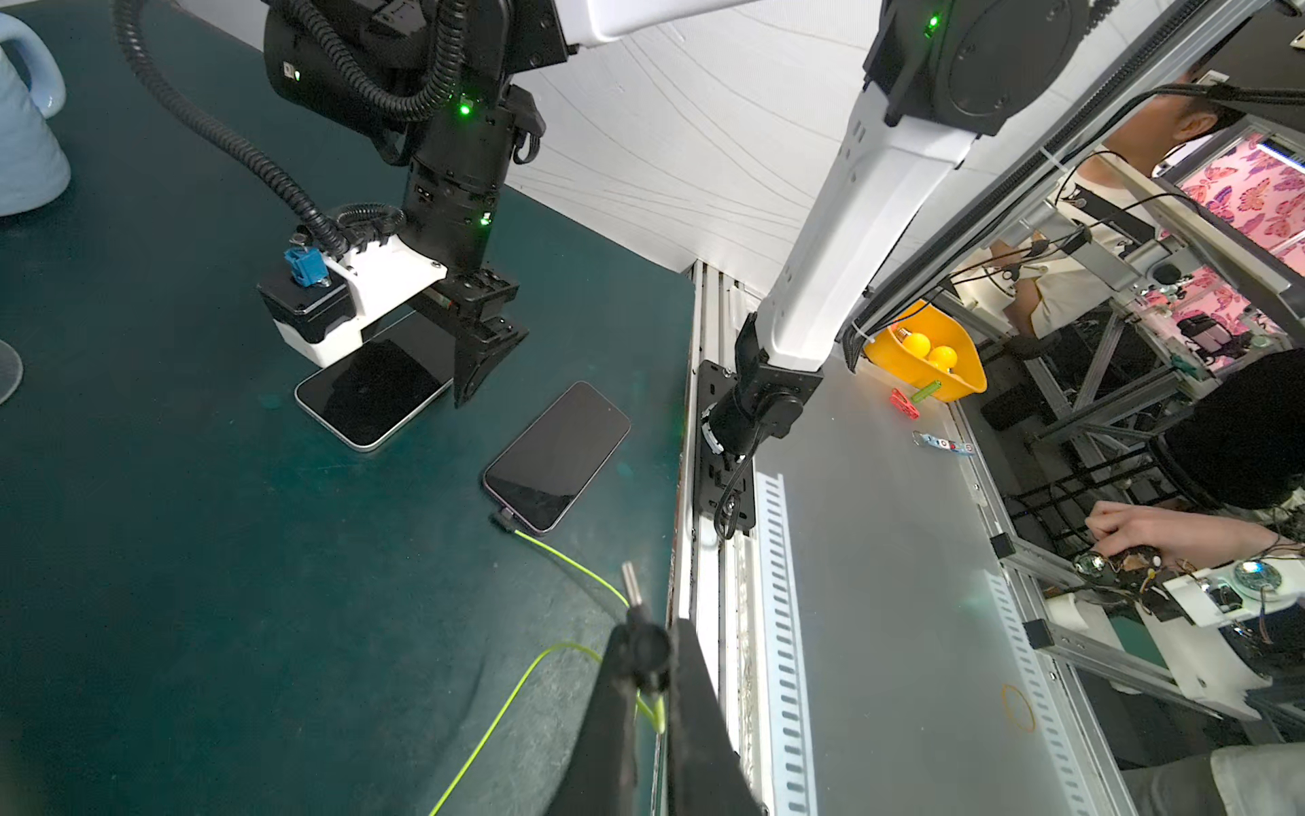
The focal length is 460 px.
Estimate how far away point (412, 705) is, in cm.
27.7
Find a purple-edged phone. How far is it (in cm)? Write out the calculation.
Position in the image: (537, 477)
Edges: (527, 428), (589, 482)
Size in the image = √((589 - 527)² + (482 - 428)²) = 82 px
Actual size ≈ 7.2 cm
Depth = focal length · actual size / size in the image = 460 · 7.2 / 82 = 40.4 cm
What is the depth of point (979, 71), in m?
0.239
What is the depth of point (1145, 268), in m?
0.616
